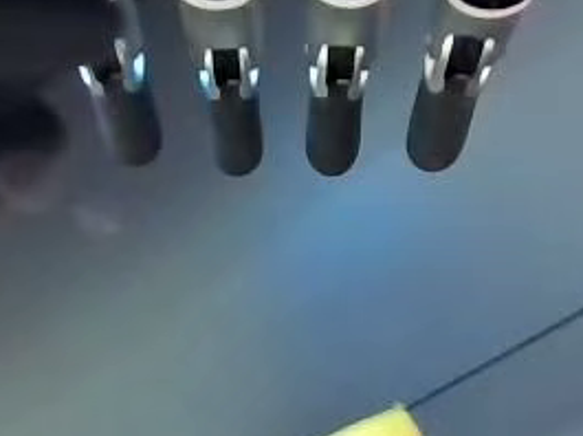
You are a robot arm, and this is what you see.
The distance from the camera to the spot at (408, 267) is 0.303 m.
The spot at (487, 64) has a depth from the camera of 0.135 m.
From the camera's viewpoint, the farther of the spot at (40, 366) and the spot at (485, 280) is the spot at (40, 366).
